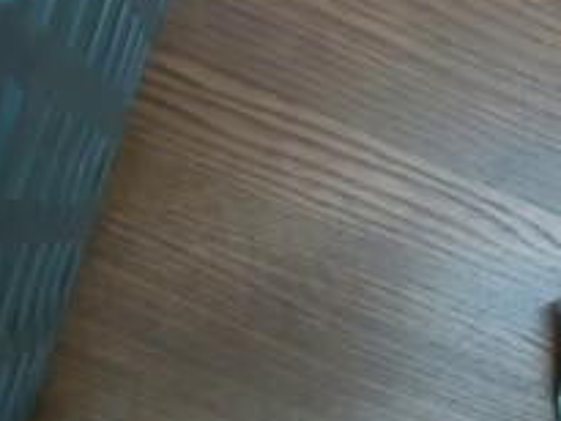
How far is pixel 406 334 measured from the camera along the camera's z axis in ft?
1.250

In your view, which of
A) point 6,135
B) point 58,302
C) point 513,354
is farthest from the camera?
point 513,354

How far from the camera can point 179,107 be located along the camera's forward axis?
391mm

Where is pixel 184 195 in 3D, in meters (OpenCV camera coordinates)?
(-0.036, -0.005, 0.389)

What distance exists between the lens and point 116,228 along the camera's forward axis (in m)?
0.391

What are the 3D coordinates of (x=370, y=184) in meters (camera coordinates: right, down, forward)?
(0.039, -0.011, 0.384)

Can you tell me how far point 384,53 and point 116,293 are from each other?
14.9cm

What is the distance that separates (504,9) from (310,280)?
0.471ft

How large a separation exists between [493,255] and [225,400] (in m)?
0.129

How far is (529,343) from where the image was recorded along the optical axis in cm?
37.7

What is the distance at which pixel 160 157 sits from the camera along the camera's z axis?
391 millimetres

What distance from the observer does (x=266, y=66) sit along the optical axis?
389mm

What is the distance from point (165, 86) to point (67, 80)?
148 millimetres

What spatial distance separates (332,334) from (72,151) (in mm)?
146

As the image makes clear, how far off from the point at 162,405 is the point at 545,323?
16.5 centimetres

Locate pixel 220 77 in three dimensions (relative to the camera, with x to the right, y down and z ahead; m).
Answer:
(-0.022, -0.054, 0.390)

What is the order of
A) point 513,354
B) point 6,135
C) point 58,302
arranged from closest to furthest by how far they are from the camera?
point 6,135 → point 58,302 → point 513,354

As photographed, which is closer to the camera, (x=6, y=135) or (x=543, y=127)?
(x=6, y=135)

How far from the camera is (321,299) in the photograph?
38.4cm

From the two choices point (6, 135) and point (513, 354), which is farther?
point (513, 354)

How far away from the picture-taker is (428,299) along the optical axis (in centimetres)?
38.1

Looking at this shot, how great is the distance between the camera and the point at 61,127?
25.4 cm
